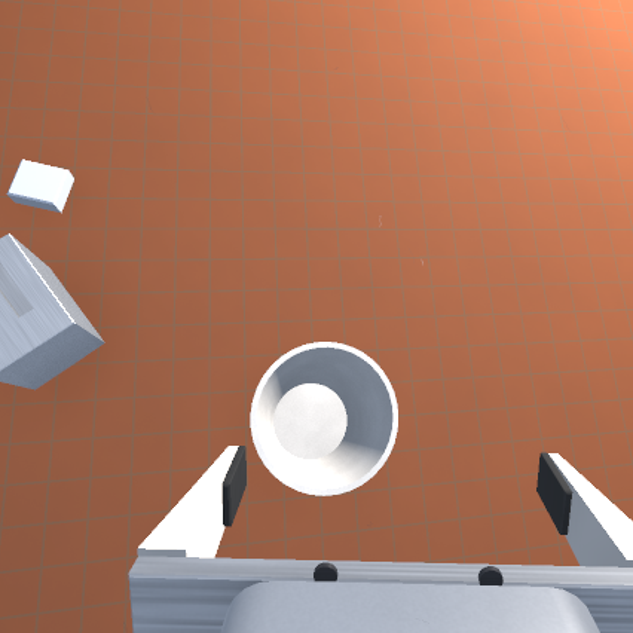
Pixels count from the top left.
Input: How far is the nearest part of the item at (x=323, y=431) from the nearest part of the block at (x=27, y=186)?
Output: 18.7cm
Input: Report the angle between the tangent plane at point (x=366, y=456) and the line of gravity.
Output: 9 degrees
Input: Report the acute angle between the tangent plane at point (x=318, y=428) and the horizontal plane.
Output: 0 degrees
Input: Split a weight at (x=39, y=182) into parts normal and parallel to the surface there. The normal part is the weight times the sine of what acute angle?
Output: 90 degrees
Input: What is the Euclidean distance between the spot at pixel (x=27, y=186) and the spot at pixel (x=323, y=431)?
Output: 25.0cm
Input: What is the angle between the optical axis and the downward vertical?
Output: 14 degrees
